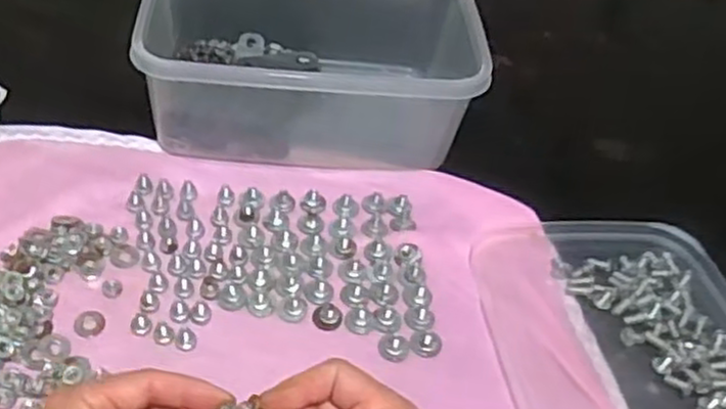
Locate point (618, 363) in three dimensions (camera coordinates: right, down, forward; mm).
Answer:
(149, 94, 468)

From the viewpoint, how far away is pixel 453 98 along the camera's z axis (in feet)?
1.70

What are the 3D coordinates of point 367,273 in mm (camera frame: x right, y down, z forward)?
(2, 44, 487)

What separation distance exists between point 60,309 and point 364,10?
0.34m

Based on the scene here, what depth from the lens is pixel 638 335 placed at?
0.48 metres

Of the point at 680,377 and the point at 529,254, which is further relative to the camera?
the point at 529,254

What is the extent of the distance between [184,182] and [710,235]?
596 mm

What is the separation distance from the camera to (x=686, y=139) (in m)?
0.87

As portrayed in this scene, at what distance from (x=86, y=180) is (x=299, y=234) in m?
0.15

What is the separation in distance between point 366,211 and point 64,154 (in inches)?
8.60

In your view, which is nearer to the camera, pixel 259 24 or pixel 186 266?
pixel 186 266

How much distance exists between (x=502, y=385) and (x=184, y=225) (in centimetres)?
22.2

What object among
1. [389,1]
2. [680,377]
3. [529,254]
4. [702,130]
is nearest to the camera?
[680,377]

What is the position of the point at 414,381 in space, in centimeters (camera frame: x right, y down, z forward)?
(2.9, 10.2, 43.9)

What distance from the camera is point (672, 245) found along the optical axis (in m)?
0.54

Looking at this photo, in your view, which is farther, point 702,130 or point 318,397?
point 702,130

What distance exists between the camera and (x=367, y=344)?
451 mm

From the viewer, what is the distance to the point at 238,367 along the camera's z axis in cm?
42.9

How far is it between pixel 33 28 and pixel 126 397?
0.41m

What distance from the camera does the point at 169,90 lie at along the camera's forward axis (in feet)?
1.80

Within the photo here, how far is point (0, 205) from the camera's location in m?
0.47

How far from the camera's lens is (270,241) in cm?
49.3

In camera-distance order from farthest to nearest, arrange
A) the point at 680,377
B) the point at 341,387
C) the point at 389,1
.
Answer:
the point at 389,1 → the point at 680,377 → the point at 341,387
